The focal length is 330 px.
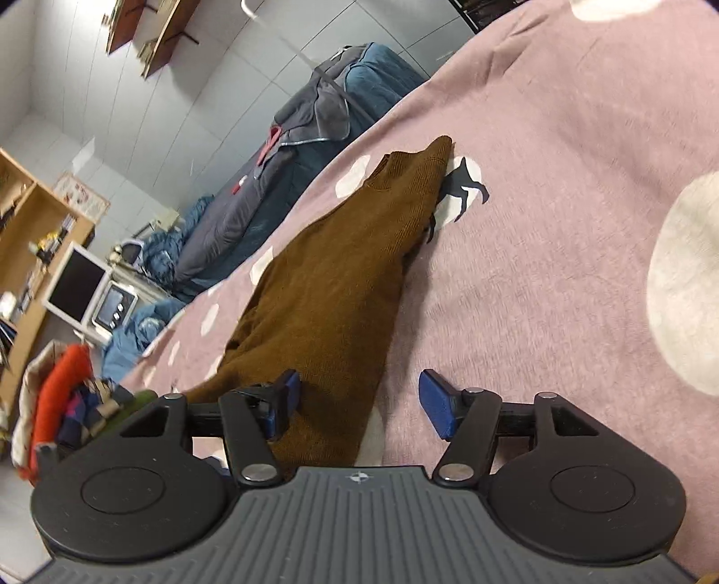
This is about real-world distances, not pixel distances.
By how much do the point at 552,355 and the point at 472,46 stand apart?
30.5 cm

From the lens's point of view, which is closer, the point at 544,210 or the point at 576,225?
the point at 576,225

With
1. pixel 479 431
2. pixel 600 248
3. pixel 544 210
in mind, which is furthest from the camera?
pixel 544 210

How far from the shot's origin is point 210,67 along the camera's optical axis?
50.75 inches

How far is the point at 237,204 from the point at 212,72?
885 mm

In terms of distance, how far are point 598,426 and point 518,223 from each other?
0.404ft

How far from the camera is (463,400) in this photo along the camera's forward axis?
9.2cm

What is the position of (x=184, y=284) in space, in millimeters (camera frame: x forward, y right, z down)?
(1619, -935, -49)

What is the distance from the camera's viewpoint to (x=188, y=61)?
4.136 ft

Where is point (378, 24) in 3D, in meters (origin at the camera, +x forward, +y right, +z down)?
(1.016, 0.072, -1.067)

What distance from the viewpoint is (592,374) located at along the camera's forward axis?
9.9cm

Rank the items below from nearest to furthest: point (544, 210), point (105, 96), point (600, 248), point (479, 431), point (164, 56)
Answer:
1. point (479, 431)
2. point (600, 248)
3. point (544, 210)
4. point (164, 56)
5. point (105, 96)

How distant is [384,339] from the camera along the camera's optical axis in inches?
7.33

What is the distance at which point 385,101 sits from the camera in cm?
83.9

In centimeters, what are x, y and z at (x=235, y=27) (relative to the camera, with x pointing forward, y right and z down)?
(108.5, -56.6, -120.8)

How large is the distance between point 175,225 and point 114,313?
51.17 inches

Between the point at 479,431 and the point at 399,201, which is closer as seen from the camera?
the point at 479,431

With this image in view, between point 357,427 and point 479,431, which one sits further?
point 357,427

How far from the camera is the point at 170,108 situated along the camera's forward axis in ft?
5.049

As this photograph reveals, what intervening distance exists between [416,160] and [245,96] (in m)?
1.615

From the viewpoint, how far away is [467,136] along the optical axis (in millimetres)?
236

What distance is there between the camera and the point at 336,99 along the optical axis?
77.8cm

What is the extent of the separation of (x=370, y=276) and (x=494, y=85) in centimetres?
19.1
